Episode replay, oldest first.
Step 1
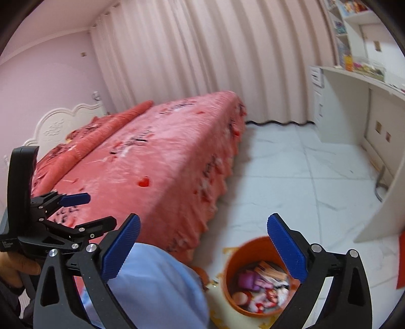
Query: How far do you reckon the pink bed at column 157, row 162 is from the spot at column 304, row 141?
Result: about 1376 millimetres
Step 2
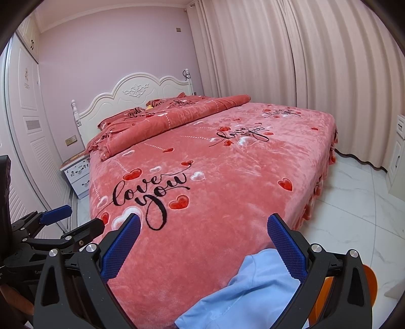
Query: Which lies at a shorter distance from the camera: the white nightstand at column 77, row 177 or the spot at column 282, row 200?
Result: the spot at column 282, row 200
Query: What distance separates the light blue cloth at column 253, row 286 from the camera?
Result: about 183 millimetres
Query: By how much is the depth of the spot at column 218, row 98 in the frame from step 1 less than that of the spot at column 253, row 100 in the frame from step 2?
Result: 840 millimetres
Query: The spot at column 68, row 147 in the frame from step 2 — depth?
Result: about 1490 millimetres
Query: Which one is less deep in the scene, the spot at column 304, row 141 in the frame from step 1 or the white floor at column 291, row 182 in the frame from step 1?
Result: the white floor at column 291, row 182 in the frame from step 1
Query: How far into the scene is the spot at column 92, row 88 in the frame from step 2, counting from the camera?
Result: about 1441 millimetres
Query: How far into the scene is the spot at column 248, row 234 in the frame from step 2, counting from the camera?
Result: about 299 millimetres
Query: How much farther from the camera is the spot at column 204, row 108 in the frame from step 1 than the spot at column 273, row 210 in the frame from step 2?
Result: 579 millimetres
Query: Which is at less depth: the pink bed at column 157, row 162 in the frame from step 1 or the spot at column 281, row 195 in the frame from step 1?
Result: the pink bed at column 157, row 162 in the frame from step 1
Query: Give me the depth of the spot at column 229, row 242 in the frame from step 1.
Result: about 752 millimetres
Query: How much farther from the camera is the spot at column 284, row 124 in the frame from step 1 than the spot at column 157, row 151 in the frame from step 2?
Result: 824 millimetres
